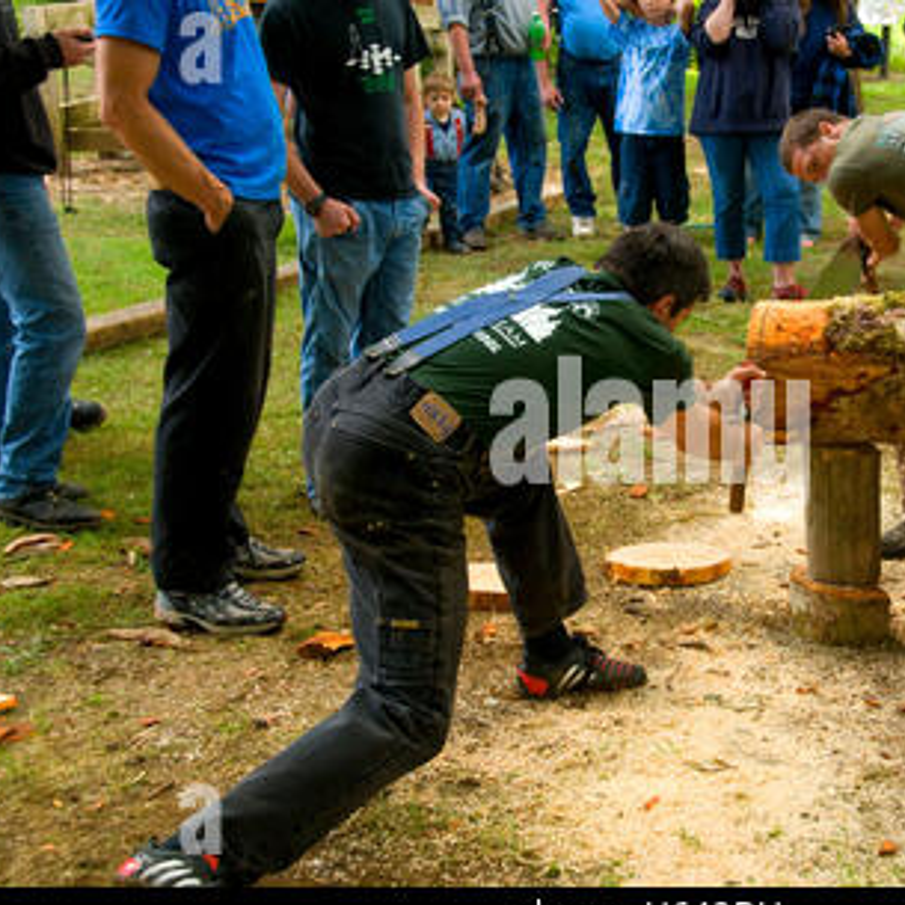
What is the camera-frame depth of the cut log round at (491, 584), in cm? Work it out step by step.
Edges: (489, 561), (489, 612)
Actual size across the line of sight ≈ 16.1 cm
Size in pixels = 612 − 561 = 51 px
Focal length ≈ 1340 px
Depth = focal length × actual size / size in pixels = 1340 × 16.1 / 51 = 423.0 cm
